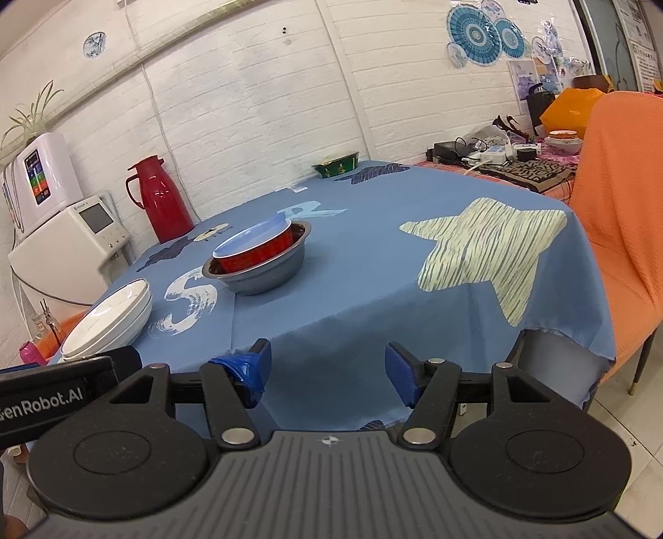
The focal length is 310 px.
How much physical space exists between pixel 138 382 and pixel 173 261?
656mm

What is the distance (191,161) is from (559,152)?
127.2cm

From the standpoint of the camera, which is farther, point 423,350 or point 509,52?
point 509,52

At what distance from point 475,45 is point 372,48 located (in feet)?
1.686

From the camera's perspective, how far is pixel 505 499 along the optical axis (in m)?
0.035

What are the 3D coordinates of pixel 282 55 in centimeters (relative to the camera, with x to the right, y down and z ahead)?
(-17.1, -75.2, 89.0)

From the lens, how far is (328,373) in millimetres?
283

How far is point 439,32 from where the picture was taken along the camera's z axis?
947 mm

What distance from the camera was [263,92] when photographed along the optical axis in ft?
3.047

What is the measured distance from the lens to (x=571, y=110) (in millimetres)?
836

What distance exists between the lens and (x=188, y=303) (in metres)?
0.401

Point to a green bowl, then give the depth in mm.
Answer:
(337,165), 925 mm

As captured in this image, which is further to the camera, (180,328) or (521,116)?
(521,116)

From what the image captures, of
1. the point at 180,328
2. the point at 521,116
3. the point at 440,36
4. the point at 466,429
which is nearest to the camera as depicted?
the point at 466,429

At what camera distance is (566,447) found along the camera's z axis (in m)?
0.042

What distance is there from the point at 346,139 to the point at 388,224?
2.464 ft

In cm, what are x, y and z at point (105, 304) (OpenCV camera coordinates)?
(-37.6, 5.7, 41.3)

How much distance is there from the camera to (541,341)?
41.0cm
